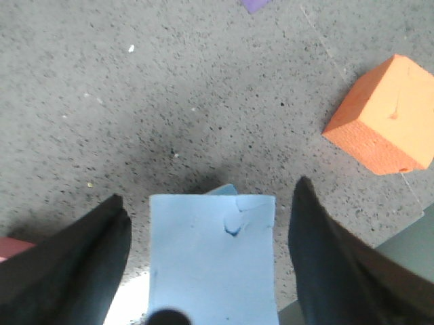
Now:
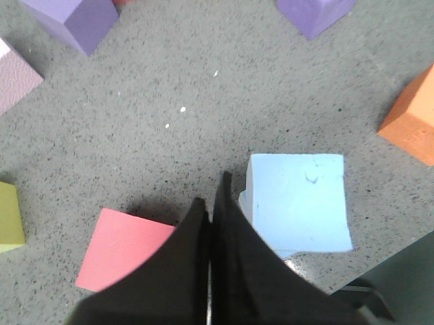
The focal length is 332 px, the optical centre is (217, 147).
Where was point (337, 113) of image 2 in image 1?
[279, 108]
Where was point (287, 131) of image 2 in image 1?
[220, 128]
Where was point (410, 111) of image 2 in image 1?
[362, 118]
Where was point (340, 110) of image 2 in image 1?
[282, 104]
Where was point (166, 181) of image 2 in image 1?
[62, 192]
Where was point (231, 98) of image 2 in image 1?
[151, 83]
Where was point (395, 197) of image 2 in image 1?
[337, 210]
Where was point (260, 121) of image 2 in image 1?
[187, 115]
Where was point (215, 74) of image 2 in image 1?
[130, 50]
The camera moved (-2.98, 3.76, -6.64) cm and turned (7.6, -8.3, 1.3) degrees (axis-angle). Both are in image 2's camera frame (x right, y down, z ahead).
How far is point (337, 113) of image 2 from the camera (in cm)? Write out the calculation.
Match in image 1: (279, 108)
Lens distortion: small
Corrected for the turn = (279, 108) rotated by (-7.6, 8.3, -1.3) degrees = (330, 150)
Shift in y = 150 - 113 = 37 px
Pixels from centre = 150 - 147 = 3 px
Depth = (focal length · move down - pixels from centre · move ahead) / shift = (332 · 3.76 - 3 · (-6.64)) / 37 = (1248.32 - (-19.92)) / 37 = 1268.24 / 37 = 34.3 cm
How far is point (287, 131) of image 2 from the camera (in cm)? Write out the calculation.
Match in image 1: (220, 128)
Lens distortion: small
Corrected for the turn = (220, 128) rotated by (-7.6, 8.3, -1.3) degrees = (269, 172)
Shift in y = 172 - 131 = 41 px
Pixels from centre = 172 - 147 = 25 px
Depth = (focal length · move down - pixels from centre · move ahead) / shift = (332 · 3.76 - 25 · (-6.64)) / 41 = (1248.32 - (-166)) / 41 = 1414.32 / 41 = 34.5 cm
